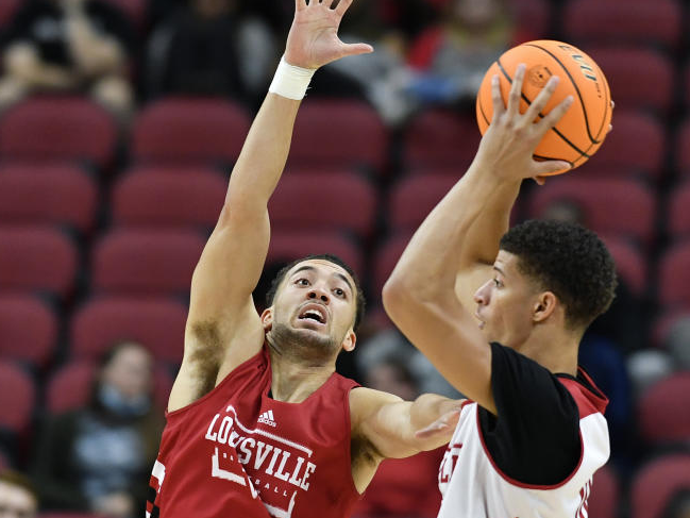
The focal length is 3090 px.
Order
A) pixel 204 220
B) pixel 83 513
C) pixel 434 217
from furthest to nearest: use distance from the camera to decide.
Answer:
1. pixel 204 220
2. pixel 83 513
3. pixel 434 217

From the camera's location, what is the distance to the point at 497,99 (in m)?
7.69

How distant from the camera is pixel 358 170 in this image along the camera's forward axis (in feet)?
64.8

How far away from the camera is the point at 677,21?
2162 centimetres

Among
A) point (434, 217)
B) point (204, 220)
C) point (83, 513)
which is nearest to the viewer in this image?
point (434, 217)

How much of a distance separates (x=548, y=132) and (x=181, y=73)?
1268 cm

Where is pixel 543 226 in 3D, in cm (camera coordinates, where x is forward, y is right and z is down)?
(846, 55, -9)

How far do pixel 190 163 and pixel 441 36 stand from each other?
1927 mm

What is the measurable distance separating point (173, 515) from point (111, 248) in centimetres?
1004

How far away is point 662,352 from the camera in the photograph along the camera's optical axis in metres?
17.7

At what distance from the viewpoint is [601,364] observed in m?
16.0

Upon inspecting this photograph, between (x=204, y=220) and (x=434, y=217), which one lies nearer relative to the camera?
(x=434, y=217)

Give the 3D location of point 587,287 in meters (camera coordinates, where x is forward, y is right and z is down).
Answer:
(8.37, 0.66, 0.08)

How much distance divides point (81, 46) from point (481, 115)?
12413mm

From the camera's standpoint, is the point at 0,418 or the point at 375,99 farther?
the point at 375,99

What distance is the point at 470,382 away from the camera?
7641 mm

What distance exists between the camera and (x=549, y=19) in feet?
72.2

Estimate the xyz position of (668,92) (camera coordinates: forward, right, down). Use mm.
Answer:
(20702, 2168, -1120)

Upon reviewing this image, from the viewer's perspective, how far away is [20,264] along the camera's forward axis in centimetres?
1922

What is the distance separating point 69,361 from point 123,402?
1.90 metres

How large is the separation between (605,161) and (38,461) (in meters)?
4.83

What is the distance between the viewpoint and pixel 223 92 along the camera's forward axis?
67.9 feet

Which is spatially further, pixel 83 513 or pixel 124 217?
pixel 124 217
